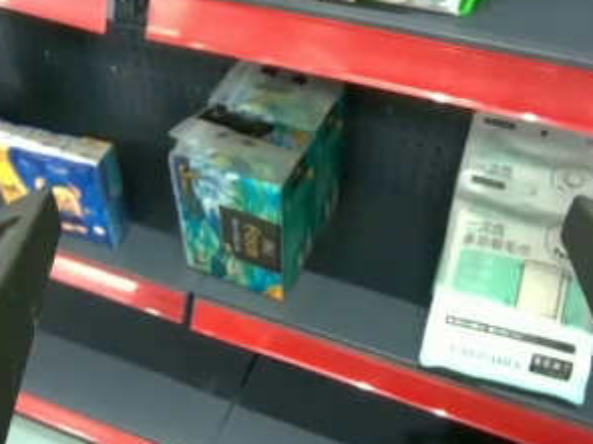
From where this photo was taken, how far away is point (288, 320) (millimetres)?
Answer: 735
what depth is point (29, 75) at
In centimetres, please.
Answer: 89.7
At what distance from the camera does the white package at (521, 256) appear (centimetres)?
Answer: 71.1
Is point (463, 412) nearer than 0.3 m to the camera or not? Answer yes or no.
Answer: No.
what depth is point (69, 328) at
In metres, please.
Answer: 1.095
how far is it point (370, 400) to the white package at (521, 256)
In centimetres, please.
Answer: 43.9
